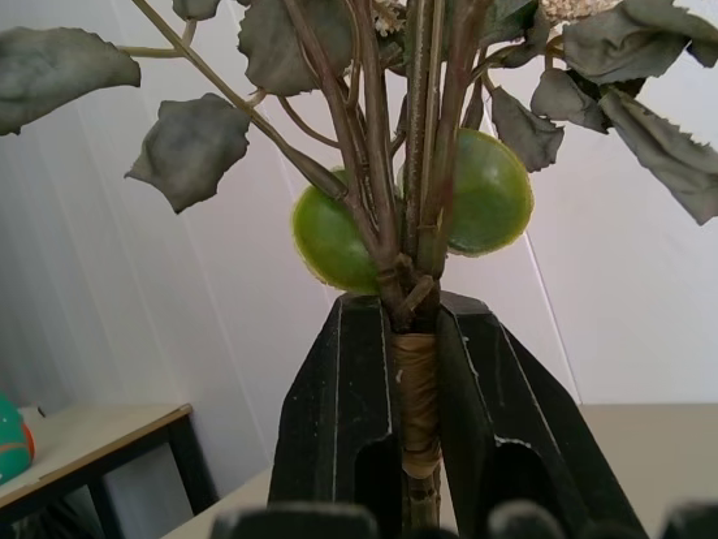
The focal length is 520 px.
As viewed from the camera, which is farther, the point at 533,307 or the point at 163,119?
the point at 533,307

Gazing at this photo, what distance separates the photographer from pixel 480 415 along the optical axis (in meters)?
0.06

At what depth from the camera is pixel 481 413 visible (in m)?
0.06

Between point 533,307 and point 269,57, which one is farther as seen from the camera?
point 533,307

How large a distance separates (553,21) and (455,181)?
4.2 centimetres

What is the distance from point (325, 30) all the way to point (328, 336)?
0.181 feet

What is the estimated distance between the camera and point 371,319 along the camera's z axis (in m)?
0.08

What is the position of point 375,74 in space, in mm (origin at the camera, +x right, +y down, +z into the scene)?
(3, -34, 89)

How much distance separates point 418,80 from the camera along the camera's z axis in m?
0.09

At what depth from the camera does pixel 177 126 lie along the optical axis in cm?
10.2

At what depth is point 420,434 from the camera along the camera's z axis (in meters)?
0.09

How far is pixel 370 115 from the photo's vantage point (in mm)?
91

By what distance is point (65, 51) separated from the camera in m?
0.10

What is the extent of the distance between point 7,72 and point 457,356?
4.02 inches

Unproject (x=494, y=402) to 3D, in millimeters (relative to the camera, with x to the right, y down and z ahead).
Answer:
(17, 17, 65)

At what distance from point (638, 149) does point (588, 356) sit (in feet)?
1.75

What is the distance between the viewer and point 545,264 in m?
0.59

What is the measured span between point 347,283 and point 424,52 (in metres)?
0.04

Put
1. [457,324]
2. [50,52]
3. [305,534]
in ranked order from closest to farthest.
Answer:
[305,534]
[457,324]
[50,52]

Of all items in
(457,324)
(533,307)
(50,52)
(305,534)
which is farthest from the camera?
(533,307)

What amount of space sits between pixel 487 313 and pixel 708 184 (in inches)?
2.30

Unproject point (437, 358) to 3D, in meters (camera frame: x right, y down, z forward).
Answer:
(0.014, 0.015, 0.089)

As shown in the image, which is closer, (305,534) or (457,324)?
(305,534)
